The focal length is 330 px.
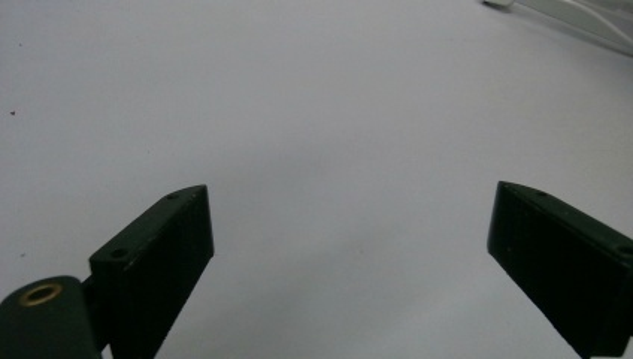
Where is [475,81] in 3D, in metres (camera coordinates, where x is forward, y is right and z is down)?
(0.276, 0.136, -0.084)

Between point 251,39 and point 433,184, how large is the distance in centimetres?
19.4

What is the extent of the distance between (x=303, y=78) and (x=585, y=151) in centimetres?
21.4

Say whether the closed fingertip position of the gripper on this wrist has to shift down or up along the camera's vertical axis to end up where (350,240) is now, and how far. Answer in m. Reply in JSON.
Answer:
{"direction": "down", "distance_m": 0.023}

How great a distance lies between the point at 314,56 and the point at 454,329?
0.22 metres

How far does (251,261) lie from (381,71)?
19.3 cm

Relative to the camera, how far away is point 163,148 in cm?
18.9

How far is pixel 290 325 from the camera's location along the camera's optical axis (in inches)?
5.35

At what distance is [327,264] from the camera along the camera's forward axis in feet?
0.51

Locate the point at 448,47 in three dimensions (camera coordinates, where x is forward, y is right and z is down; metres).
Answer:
(0.310, 0.127, -0.128)

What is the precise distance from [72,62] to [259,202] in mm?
184

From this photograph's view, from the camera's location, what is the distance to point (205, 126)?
20.5 centimetres

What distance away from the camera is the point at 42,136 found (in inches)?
7.29

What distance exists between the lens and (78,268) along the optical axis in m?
0.14

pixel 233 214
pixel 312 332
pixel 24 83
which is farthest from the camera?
pixel 24 83

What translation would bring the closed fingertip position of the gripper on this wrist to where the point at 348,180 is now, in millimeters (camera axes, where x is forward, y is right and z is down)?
(77, 9, -7)

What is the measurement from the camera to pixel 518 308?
15.2 cm

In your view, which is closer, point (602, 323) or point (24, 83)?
point (602, 323)

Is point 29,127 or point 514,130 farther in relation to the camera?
point 514,130

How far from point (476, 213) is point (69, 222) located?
8.39 inches

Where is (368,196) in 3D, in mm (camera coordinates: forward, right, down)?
(185, 29, 10)

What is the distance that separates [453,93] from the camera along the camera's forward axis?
261 millimetres

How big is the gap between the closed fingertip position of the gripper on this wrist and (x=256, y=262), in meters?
0.06

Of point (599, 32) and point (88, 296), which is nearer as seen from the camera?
point (88, 296)

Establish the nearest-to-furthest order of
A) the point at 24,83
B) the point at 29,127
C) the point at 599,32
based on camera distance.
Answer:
the point at 29,127 → the point at 24,83 → the point at 599,32

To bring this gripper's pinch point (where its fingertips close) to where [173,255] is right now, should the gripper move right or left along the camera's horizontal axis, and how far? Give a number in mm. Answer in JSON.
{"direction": "left", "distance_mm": 43}

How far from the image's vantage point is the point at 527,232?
81 mm
